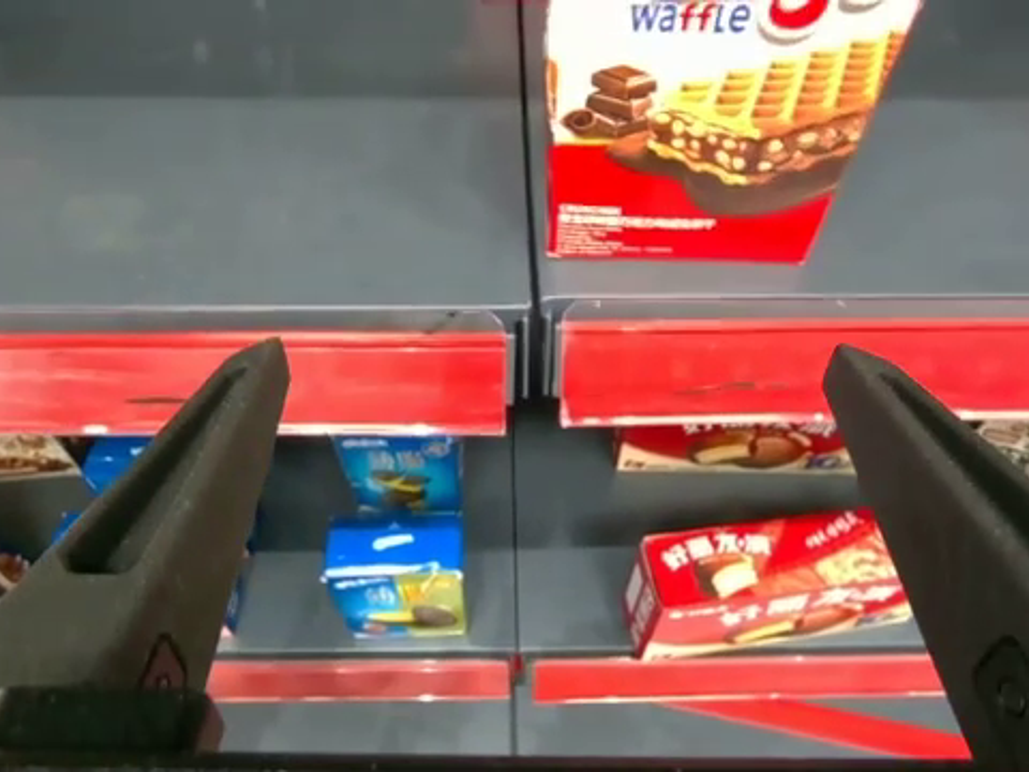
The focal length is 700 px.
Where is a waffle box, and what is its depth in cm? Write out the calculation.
Location: (712, 95)
Edges: (552, 131), (865, 131)
Span in pixels = 865 - 552 = 313 px
Actual span: about 9.3 cm
Distance = focal length * actual span / span in pixels = 700 * 9.3 / 313 = 20.8 cm
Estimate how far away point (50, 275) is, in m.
0.260
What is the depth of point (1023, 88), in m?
0.318
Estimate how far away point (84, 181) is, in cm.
29.3
